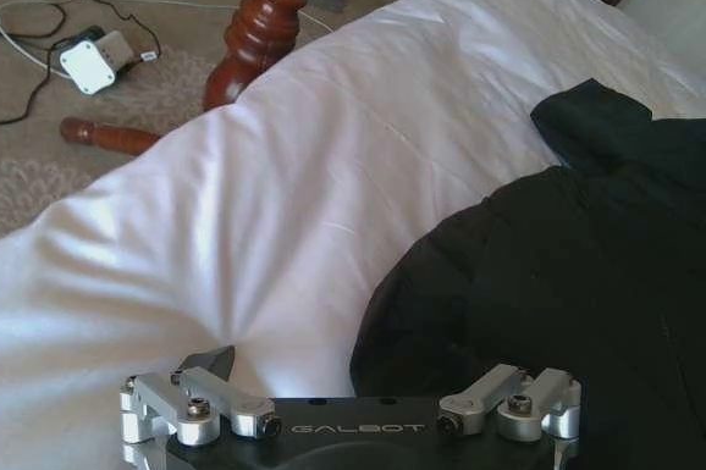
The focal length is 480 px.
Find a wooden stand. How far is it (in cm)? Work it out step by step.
Location: (262, 32)
Opposite edges: (236, 12), (295, 38)
Size in the image = √((295 - 236)² + (38 - 12)²) = 64 px
Physical size ≈ 9.2 cm
Distance from the camera = focal length × physical size / size in the image = 480 × 9.2 / 64 = 69.0 cm
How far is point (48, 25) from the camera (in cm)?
120.0
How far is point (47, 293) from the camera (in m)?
0.177
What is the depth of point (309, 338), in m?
0.220
